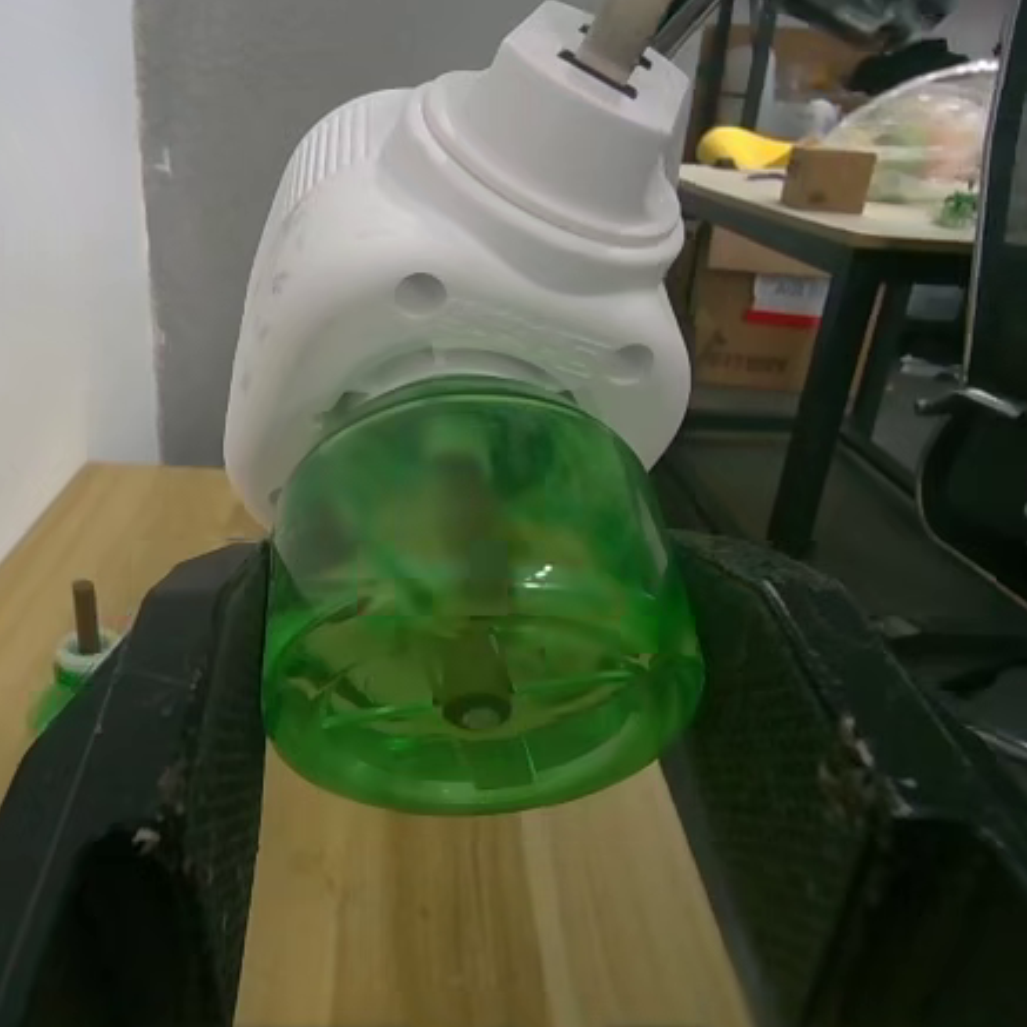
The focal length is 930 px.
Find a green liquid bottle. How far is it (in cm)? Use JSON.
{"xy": [480, 642], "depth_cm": 8.0}
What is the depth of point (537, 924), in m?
0.272
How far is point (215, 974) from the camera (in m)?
0.066
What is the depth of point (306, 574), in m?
0.085
